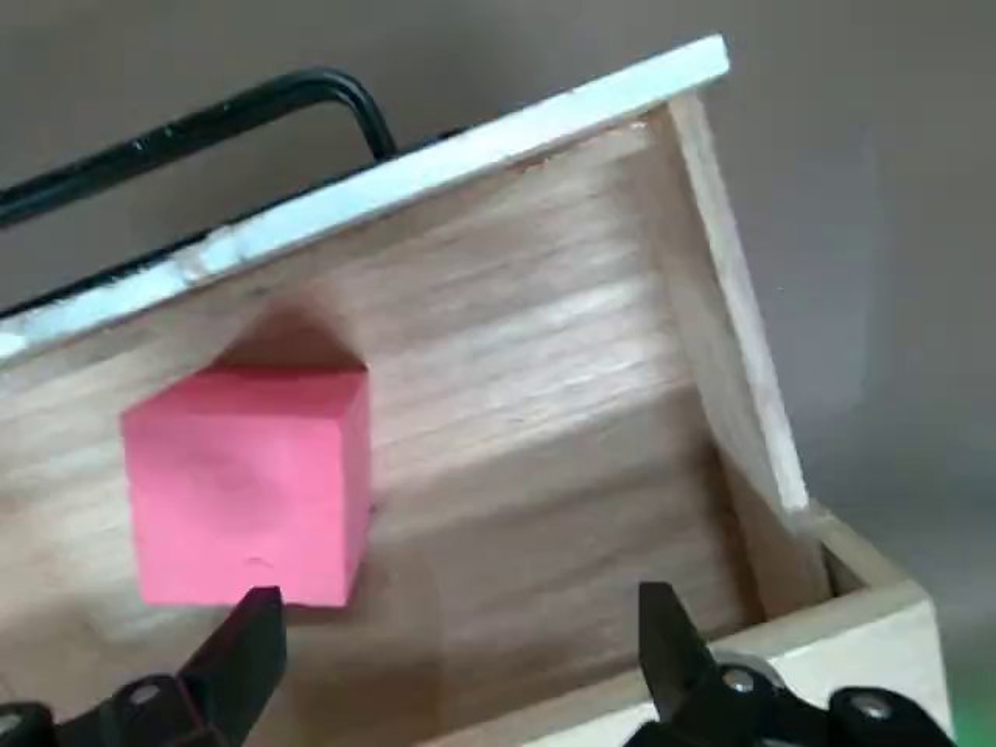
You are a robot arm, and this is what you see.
1. What's the remaining forward stroke to the red bag at (251, 484)? Report lengths in centimeters. Format: JSON
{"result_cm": 1.2}
2. Am I to the right of the red bag at (251, 484), meaning I should slide left? Format: JSON
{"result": true}
